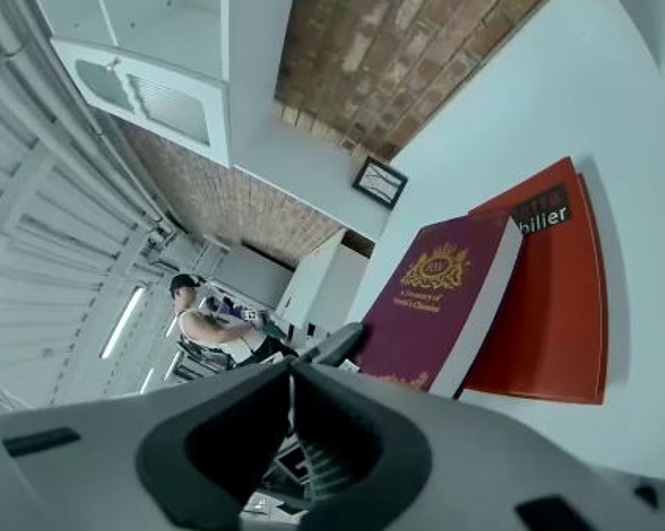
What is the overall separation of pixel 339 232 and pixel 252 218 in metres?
0.818

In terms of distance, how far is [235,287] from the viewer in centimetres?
242.7

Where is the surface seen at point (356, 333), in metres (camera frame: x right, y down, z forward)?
(0.029, 0.078, 0.274)

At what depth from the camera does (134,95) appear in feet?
1.391

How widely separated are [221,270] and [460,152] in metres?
2.465

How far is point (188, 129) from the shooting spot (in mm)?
532

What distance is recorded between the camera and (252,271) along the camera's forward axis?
8.224ft

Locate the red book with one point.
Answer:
(560, 304)

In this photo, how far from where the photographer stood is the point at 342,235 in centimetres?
131.2

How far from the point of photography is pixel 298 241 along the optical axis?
1890mm

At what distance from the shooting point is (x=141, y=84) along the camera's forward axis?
393 millimetres

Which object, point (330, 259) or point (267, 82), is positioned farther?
point (330, 259)

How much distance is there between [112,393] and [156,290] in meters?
2.139

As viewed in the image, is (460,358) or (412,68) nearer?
(460,358)

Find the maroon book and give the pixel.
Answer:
(434, 304)

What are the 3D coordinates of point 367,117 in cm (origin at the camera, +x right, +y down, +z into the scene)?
(12.2, -46.4, 67.8)

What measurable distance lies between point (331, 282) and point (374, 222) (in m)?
0.444

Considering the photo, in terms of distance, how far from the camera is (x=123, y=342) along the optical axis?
122.53 inches

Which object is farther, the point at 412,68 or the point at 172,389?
the point at 412,68
